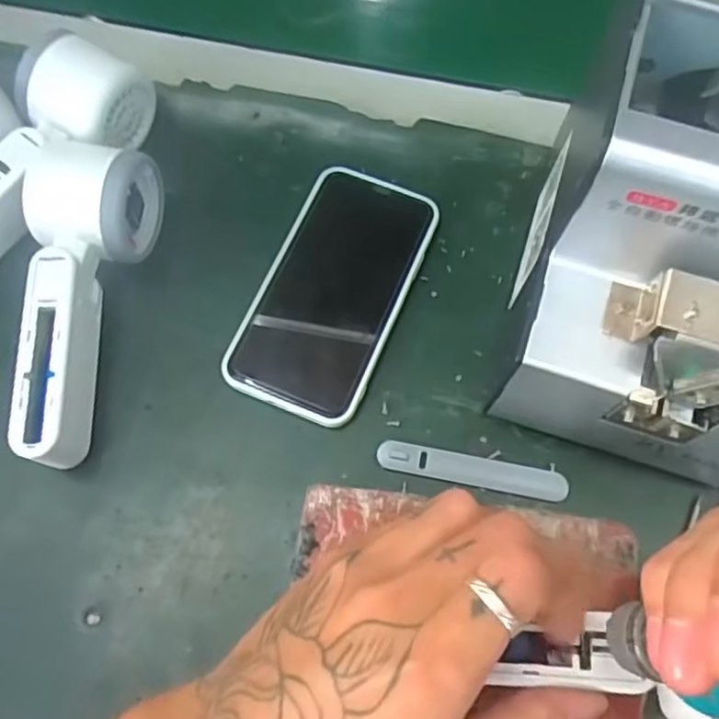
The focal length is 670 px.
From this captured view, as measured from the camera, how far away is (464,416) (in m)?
0.35

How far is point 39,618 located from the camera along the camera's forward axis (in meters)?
0.31

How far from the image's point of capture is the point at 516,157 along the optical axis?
0.40 meters

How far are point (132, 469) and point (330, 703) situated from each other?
176 mm

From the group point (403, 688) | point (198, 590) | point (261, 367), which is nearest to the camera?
point (403, 688)

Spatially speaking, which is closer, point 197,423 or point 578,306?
point 578,306

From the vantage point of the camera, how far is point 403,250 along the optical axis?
0.37 m

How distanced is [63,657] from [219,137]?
0.29 m

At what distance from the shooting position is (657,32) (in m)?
0.28

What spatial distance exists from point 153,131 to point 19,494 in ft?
0.72

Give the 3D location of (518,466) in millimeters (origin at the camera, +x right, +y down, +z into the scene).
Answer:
(80, 54, 339)

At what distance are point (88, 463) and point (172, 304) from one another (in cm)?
9.1

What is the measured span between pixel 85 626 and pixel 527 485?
0.22 metres

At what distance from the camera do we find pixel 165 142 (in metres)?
0.40

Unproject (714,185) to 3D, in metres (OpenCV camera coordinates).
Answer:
(0.127, -0.062, 0.239)

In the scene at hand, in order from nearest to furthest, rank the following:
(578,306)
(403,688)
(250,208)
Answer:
(403,688)
(578,306)
(250,208)

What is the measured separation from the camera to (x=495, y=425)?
34.8cm

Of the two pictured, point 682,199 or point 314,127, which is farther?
point 314,127

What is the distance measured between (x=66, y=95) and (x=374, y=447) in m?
0.25

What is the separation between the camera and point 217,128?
40.4cm

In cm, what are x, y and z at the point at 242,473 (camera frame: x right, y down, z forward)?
(-5.9, 5.7, 33.6)

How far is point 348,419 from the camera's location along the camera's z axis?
344mm
